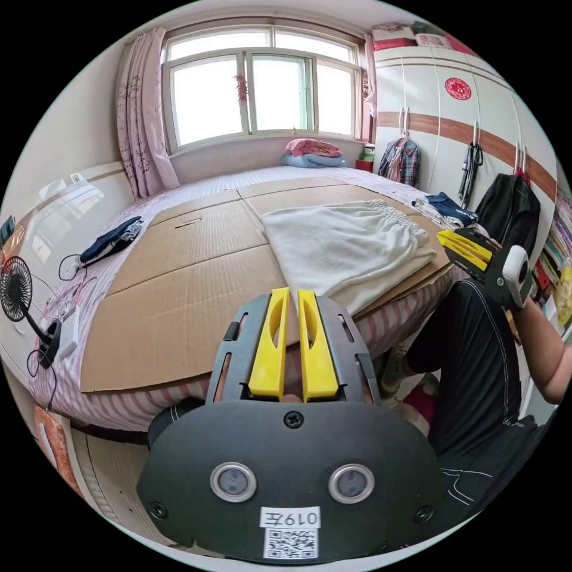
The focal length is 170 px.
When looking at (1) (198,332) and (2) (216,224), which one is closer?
(1) (198,332)

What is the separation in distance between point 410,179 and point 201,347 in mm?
2671

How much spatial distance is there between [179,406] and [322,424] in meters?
0.297

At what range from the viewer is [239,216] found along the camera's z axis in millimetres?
622

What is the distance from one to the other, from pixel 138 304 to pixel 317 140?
2.456 metres

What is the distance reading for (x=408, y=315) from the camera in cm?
35.5

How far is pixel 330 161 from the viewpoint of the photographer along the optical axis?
1736 millimetres

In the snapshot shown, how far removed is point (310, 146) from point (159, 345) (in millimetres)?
2377

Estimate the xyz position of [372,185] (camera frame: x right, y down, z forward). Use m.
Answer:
(0.673, -0.826, 1.095)

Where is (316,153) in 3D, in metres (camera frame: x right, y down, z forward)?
(0.349, -1.682, 1.669)

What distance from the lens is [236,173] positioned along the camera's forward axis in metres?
1.743

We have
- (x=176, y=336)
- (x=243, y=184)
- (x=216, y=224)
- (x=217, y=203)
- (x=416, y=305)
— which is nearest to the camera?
(x=176, y=336)

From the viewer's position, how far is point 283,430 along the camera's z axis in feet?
0.143

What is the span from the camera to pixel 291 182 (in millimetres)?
1022

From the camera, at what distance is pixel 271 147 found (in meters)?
1.848

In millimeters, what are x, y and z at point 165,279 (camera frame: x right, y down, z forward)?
(-319, -26, 368)

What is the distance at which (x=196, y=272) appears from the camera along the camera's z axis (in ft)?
1.246

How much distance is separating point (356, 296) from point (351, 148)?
325.2 centimetres

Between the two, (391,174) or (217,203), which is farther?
(391,174)

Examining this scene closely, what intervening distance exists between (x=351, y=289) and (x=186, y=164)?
8.251 ft

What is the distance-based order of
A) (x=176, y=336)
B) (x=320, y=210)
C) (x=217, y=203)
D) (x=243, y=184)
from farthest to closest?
1. (x=243, y=184)
2. (x=217, y=203)
3. (x=320, y=210)
4. (x=176, y=336)

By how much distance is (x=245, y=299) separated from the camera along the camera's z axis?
0.315 m
